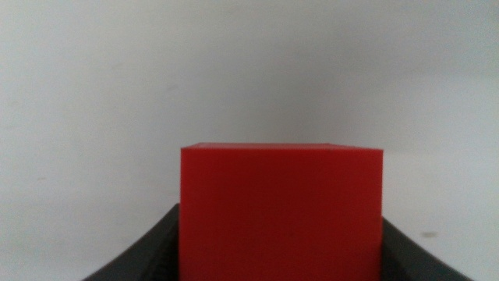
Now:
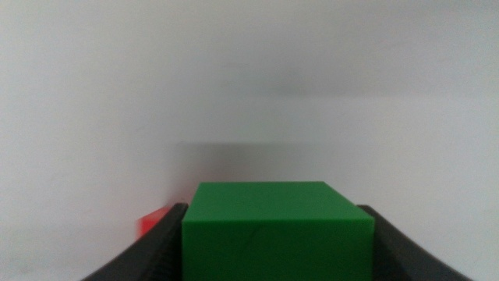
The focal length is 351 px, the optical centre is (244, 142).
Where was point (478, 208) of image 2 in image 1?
out of view
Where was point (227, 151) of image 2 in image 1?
[241, 100]
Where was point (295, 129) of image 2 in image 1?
[332, 74]
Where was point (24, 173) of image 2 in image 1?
out of view
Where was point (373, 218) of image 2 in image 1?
on the gripper
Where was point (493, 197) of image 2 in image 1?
out of view
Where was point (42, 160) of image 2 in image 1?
out of view
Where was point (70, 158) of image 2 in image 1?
[31, 101]
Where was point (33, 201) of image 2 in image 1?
out of view
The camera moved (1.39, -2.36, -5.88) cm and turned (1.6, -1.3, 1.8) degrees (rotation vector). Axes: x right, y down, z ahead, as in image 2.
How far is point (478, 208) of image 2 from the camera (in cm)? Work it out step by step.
In image 1: out of view, so can't triangulate
Depth by eye ≈ 24.3 cm
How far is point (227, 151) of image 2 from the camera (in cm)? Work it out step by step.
In image 1: (241, 100)
Lens distortion: small
Corrected for the turn = (241, 100) rotated by (-1.6, 1.3, -1.8) degrees = (248, 110)
Shift in y = 110 - 151 = -41 px
Pixels from centre = 110 - 142 = -32 px
Depth = (focal length · move down - pixels from centre · move ahead) / shift = (351 · (-2.36) - (-32) · (-5.88)) / (-41) = (-828.36 - 188.16) / (-41) = -1016.52 / (-41) = 24.8 cm
